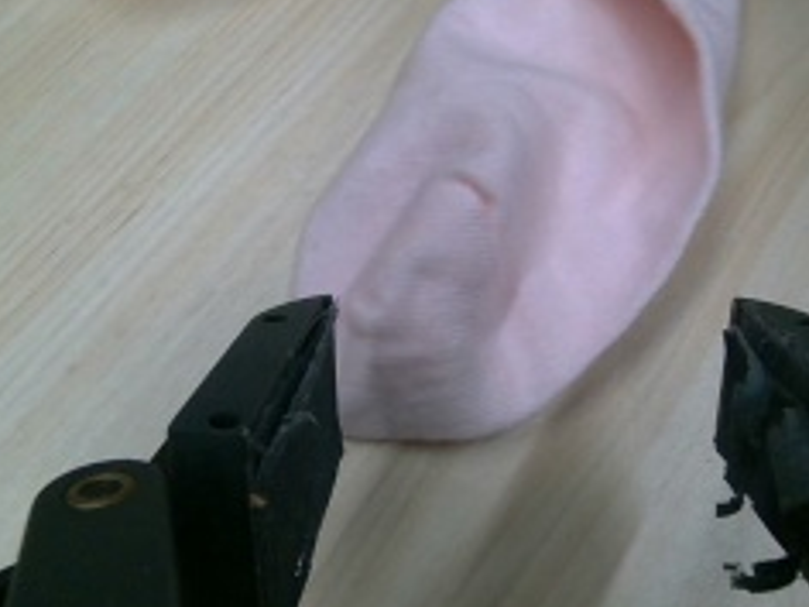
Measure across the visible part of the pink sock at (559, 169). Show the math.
Physical size ≈ 6.2 cm
Edges: (407, 76), (681, 245)
Size in the image = sqrt((681 - 407)^2 + (245 - 76)^2) = 322 px
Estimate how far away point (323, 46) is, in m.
0.15
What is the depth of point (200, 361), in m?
0.13
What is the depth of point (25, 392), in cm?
12.4
